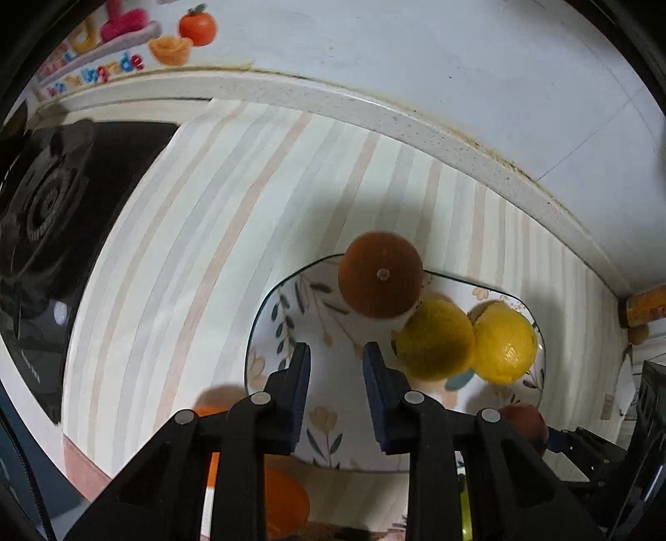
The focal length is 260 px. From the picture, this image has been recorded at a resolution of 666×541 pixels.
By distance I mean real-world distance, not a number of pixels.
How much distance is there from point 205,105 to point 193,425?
0.351 meters

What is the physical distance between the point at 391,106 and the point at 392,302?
8.47 inches

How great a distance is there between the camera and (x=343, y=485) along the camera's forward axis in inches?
6.51

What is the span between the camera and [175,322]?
0.181 metres

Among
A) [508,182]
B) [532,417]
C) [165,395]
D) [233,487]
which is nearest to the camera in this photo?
[233,487]

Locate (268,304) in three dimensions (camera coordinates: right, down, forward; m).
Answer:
(-0.045, 0.015, 0.169)

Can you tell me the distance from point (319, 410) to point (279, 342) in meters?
0.059

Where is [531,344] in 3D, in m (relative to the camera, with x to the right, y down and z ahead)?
(0.151, 0.048, 0.149)

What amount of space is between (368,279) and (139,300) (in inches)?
7.83

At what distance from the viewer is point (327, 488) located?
163mm

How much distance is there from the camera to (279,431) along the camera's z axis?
0.067 m

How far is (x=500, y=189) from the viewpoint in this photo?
25.6 centimetres

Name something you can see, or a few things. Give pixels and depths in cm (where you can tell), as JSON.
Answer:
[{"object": "round brown fruit", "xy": [381, 275], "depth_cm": 13.6}, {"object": "floral plate", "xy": [346, 433], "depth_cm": 16.9}, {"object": "black gas stove", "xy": [46, 217]}]

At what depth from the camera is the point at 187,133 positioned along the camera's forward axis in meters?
0.227

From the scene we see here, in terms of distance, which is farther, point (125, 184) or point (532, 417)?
point (125, 184)

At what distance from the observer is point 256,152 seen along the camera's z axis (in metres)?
0.230

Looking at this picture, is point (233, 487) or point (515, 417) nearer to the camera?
point (233, 487)

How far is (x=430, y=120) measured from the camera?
221 mm
